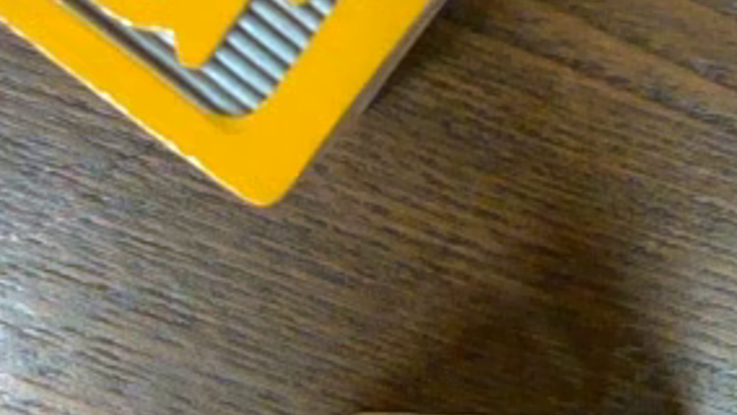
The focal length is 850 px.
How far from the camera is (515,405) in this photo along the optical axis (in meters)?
0.092

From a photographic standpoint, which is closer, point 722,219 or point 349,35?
point 349,35

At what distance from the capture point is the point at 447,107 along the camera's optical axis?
0.277ft

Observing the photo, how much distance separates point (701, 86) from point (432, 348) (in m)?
0.039

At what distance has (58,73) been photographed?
0.298 ft

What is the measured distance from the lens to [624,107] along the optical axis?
0.082 m

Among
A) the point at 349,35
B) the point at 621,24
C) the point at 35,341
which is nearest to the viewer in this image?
the point at 349,35

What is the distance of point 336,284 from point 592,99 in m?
0.033

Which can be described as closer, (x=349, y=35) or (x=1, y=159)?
(x=349, y=35)

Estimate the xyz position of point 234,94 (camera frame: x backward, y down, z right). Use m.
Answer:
(-0.056, -0.007, -0.008)

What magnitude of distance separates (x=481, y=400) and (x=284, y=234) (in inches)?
1.12

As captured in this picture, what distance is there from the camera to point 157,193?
9.3 centimetres

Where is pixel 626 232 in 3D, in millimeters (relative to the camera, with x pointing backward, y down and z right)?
(-85, 3, 27)

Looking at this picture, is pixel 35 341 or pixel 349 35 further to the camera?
pixel 35 341

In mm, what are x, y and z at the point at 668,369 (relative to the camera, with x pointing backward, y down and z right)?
(-88, 18, 32)

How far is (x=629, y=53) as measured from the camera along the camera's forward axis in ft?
0.263

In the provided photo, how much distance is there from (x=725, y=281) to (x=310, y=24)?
2.13 inches

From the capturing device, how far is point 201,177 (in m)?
0.091

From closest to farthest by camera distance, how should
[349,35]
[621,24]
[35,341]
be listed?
1. [349,35]
2. [621,24]
3. [35,341]

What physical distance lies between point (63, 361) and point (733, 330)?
0.075m

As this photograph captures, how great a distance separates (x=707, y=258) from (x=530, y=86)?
2.6 cm

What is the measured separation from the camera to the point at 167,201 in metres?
0.093

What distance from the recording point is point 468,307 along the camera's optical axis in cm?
9.0
